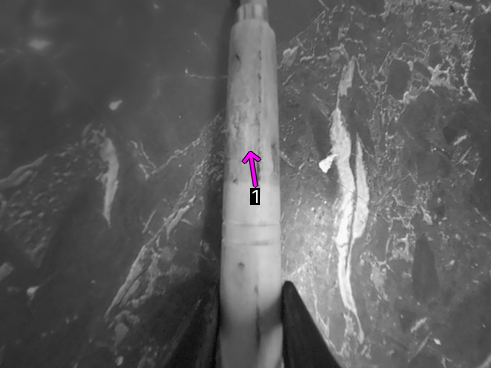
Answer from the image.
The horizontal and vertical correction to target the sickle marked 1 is 0.0 inches right and 1.9 inches up.
